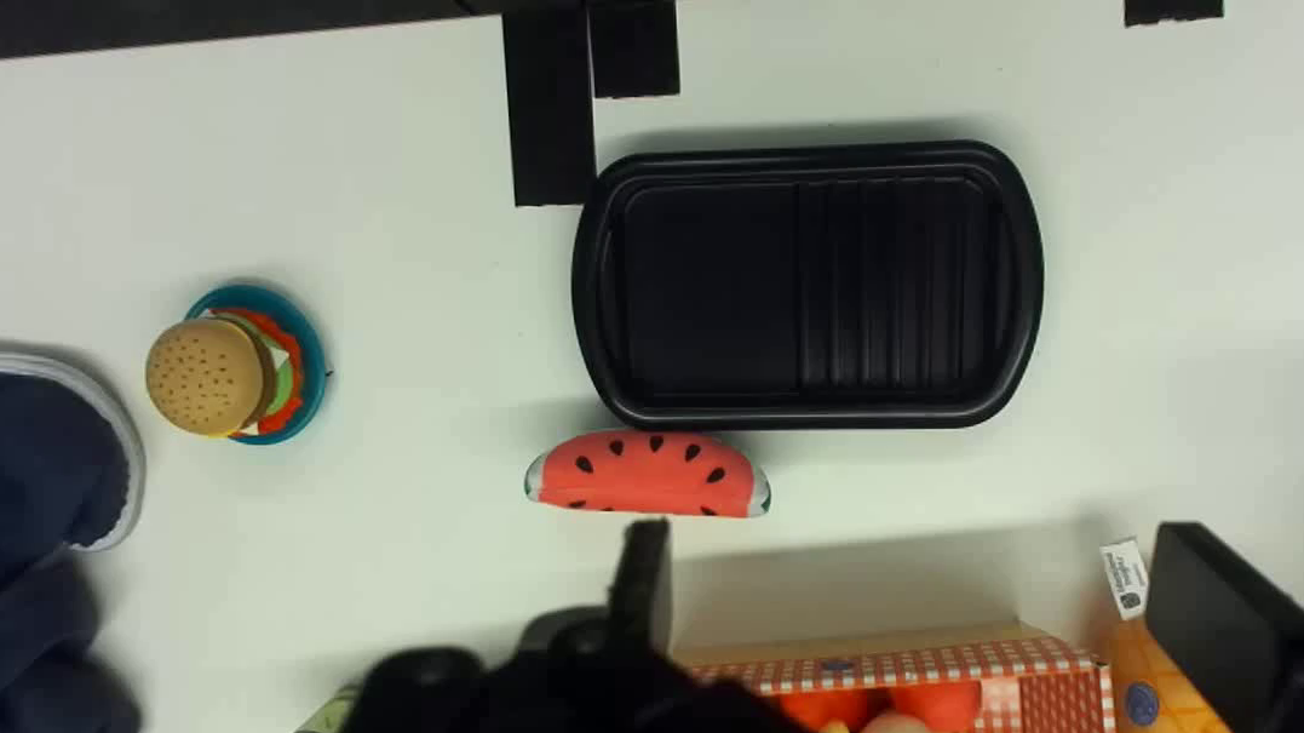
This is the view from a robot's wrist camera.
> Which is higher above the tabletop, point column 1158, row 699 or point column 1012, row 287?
point column 1158, row 699
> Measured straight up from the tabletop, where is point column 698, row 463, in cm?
4.5
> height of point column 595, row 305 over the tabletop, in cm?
2.9
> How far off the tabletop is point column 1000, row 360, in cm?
1.7
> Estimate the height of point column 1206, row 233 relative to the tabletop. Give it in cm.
0.0
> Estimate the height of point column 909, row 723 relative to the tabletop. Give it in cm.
7.5
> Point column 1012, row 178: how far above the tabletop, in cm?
1.7
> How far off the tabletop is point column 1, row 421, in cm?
4.9
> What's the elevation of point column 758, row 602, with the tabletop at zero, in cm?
0.0
